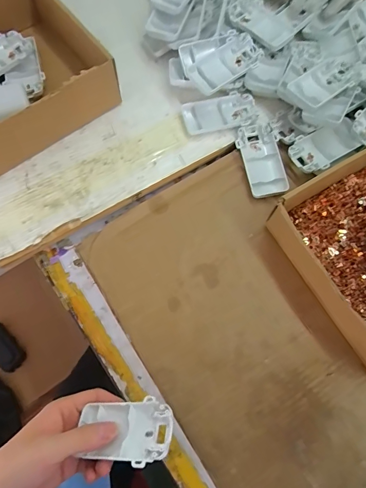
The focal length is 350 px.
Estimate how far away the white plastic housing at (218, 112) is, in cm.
44.3
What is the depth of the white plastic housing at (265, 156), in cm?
43.4
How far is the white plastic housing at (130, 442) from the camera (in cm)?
30.3
